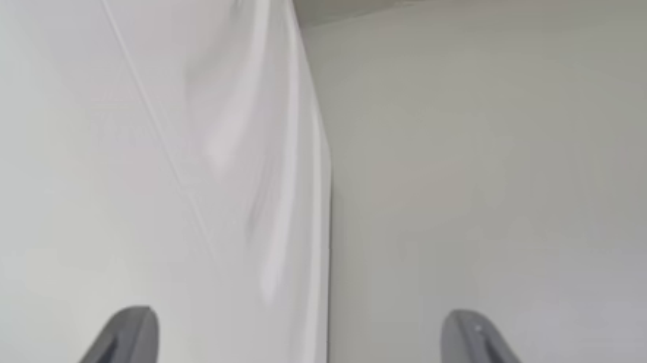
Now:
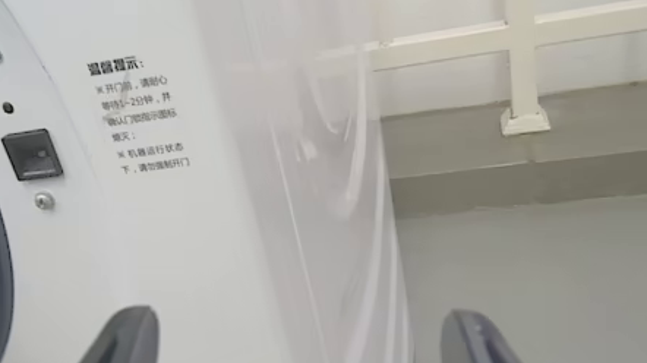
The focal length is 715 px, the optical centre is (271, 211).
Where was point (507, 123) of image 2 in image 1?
out of view
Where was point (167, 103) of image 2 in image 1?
out of view
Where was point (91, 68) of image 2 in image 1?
out of view
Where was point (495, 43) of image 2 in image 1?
out of view
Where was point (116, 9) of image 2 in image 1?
out of view
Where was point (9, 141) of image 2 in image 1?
out of view
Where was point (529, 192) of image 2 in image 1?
out of view
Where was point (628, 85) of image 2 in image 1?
out of view
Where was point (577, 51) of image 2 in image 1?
out of view
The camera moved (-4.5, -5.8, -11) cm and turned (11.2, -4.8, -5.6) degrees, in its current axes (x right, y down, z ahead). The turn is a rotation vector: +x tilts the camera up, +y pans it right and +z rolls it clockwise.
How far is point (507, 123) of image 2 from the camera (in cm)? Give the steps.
Same point in image 1: out of view, so can't triangulate
Depth: about 103.5 cm
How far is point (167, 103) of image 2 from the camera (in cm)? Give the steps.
Same point in image 1: out of view, so can't triangulate
Depth: about 26.2 cm
